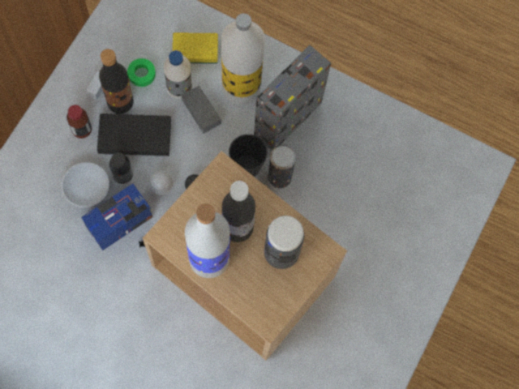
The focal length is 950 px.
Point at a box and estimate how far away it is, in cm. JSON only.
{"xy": [134, 134], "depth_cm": 206.8}
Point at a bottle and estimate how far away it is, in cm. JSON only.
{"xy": [208, 241], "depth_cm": 157.1}
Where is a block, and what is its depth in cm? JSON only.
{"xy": [94, 87], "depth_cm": 209.3}
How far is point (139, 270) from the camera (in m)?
2.00
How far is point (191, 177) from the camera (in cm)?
202.6
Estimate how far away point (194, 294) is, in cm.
197.7
